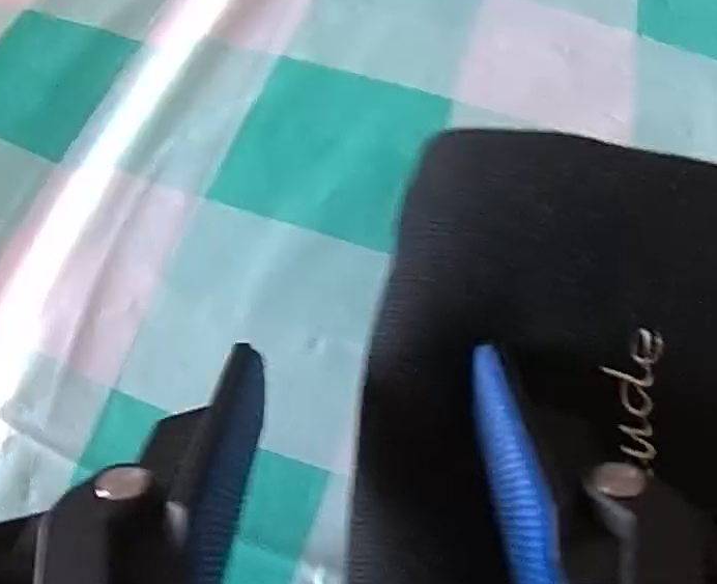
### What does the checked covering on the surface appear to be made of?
Shiny, flexible plastic

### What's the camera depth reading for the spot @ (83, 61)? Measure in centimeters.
It's roughly 19.9 cm from the lens.

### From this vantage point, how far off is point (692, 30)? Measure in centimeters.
Depth: 20.8 cm.

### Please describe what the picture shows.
The picture shows a gripper with two blue-lined fingers positioned over the edge of a black fabric item bearing gold lettering, which lies on a glossy green, pale and pinkish checked covering.

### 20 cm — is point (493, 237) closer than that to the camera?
yes

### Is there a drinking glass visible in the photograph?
No, there is no drinking glass visible in the photograph.

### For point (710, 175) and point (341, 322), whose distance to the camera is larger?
The farther one is point (341, 322).

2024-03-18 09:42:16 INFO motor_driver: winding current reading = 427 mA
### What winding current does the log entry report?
The log entry reports a winding current of 427 mA.

